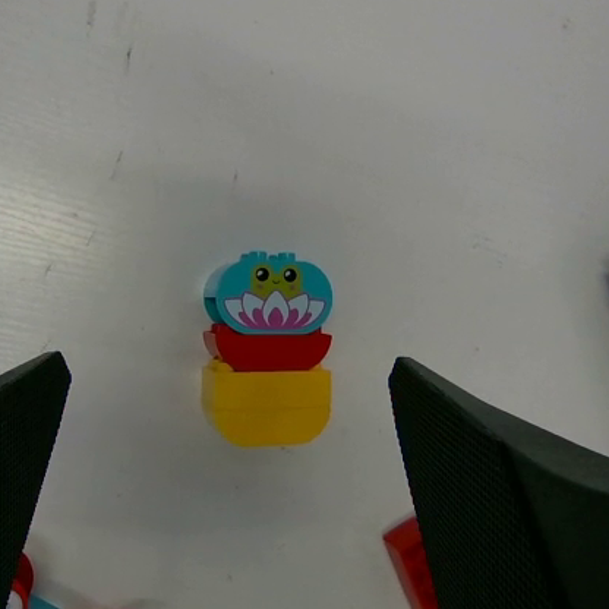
<question>If this shot were printed on clear film and looked at from the front, would the red lego seen at (404, 542) appear on the left or right of the yellow lego brick seen at (255, 407)?</question>
<answer>right</answer>
<question>If a bug swapped left and right in a detector, which object would it wrongly call the right one, the red lego seen at (404, 542) or the yellow lego brick seen at (255, 407)?</question>
<answer>the yellow lego brick</answer>
<question>Moving your eyes upward from the bottom of the picture, which do you hit first: the red lego seen at (404, 542) or the yellow lego brick seen at (255, 407)?</question>
<answer>the red lego</answer>
<question>With a gradient filter shading the upper part of the frame, which of the red lego seen at (404, 542) or the yellow lego brick seen at (255, 407) receives heavier shading?</question>
<answer>the yellow lego brick</answer>
